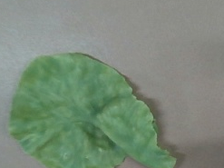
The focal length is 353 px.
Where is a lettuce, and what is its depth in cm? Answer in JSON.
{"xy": [85, 118], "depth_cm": 30.0}
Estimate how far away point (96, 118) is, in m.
0.293
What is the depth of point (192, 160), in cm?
31.4
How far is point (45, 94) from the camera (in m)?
0.299
